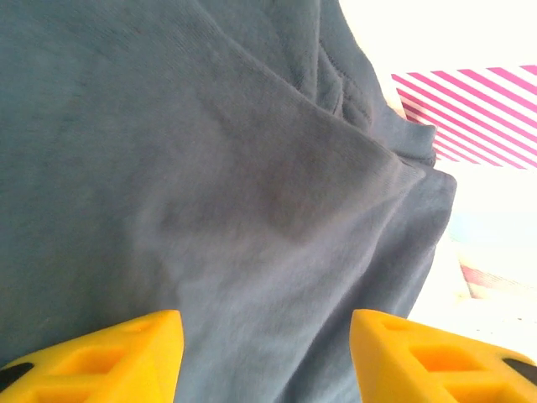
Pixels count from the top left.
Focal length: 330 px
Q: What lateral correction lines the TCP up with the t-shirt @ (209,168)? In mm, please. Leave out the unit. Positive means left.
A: 16
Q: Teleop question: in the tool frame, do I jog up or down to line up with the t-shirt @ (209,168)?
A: up
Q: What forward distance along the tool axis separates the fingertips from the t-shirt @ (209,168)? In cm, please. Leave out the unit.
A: 2.2
